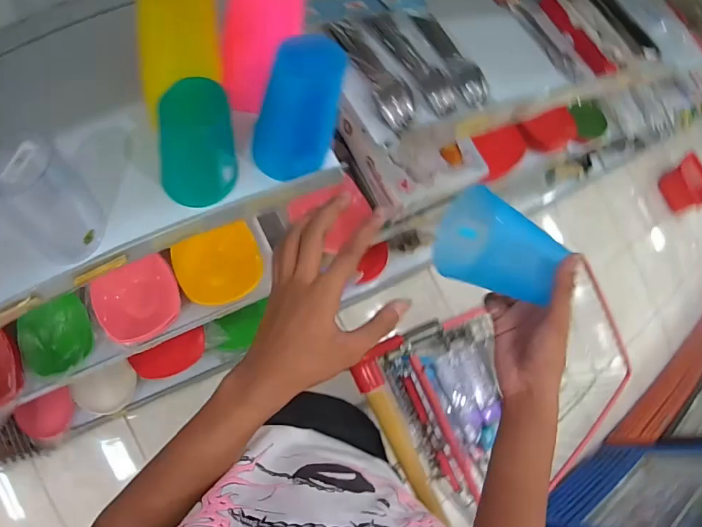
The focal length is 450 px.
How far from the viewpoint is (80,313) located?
700 millimetres

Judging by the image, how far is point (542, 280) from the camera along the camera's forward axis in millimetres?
350

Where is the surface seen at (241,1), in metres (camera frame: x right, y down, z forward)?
(-0.090, -0.229, 0.330)

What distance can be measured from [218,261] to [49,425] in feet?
2.720

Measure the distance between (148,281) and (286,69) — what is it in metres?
0.528

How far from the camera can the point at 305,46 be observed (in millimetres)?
304

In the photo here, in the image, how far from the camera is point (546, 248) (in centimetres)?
34.5

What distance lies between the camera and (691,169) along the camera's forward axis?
214.1 cm

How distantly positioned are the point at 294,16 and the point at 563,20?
1.823ft

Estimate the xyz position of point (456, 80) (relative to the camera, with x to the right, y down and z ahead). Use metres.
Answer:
(0.134, -0.227, 0.510)

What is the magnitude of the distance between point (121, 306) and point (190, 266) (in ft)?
0.494

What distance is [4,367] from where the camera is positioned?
61.7 cm

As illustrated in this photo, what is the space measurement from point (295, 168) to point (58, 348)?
634 mm

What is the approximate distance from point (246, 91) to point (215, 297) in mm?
463

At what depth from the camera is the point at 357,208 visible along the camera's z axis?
0.896 m

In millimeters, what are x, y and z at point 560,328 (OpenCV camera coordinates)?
(177, 52, 341)

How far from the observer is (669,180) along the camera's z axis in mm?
2069

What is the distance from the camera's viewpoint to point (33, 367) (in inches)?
25.45
